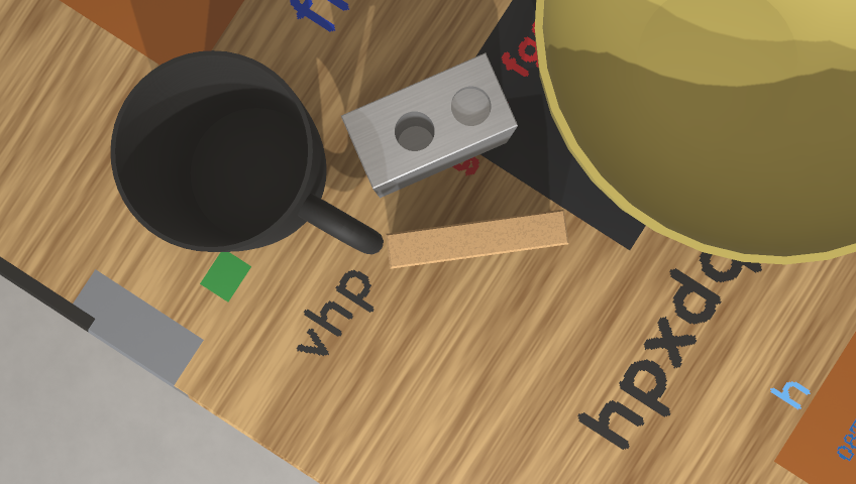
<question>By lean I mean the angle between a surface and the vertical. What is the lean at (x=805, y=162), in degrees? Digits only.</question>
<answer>58</answer>
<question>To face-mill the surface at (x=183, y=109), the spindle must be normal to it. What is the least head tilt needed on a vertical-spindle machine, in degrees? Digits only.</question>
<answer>85</answer>
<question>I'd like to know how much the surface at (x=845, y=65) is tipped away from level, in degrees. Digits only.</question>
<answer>32</answer>
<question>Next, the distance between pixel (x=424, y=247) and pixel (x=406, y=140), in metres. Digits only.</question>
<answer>0.06</answer>
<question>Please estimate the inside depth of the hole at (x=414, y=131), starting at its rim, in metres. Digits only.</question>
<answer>0.03</answer>
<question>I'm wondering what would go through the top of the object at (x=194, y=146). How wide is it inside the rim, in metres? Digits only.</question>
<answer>0.07</answer>
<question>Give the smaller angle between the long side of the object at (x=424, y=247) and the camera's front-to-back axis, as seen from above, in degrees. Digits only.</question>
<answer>82</answer>
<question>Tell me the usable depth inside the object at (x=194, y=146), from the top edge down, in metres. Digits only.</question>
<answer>0.06</answer>
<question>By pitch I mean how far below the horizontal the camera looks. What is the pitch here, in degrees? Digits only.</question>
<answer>88</answer>
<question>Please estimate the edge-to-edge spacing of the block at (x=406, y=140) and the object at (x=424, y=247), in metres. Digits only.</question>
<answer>0.02</answer>
